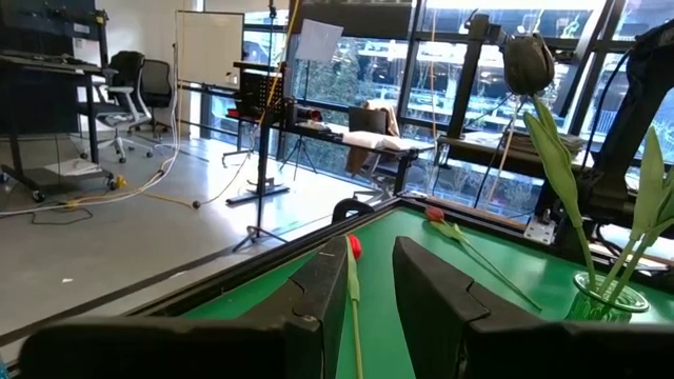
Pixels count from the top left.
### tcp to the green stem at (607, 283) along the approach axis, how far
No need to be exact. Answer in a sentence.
For the fingertips to be even with the green stem at (607, 283), the arm must advance 14 cm.

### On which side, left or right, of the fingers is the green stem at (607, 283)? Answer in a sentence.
Relative to my fingers, the green stem at (607, 283) is on my right.

